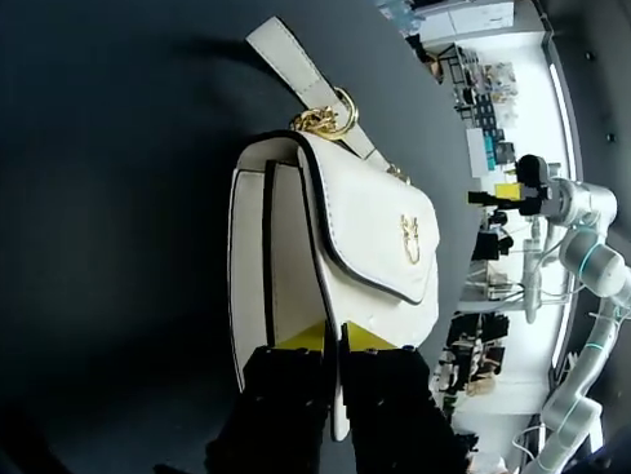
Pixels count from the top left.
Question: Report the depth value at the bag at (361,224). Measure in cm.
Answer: Around 13.0cm.

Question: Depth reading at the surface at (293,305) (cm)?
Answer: Around 12.3cm.

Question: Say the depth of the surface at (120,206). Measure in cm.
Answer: Around 9.1cm.

